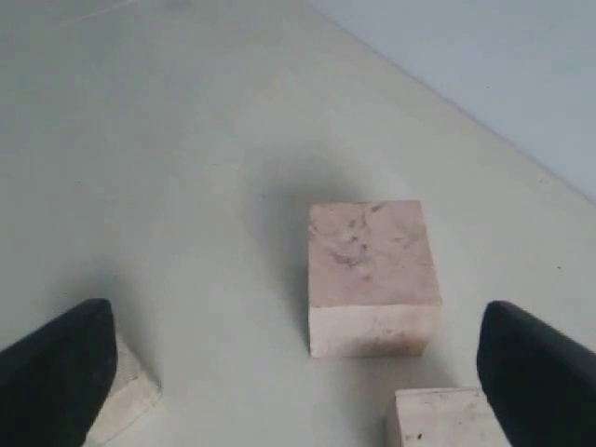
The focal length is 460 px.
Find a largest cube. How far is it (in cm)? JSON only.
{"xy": [373, 286], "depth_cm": 26.8}
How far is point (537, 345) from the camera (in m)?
0.095
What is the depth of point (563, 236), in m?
0.376
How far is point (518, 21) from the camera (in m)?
0.375
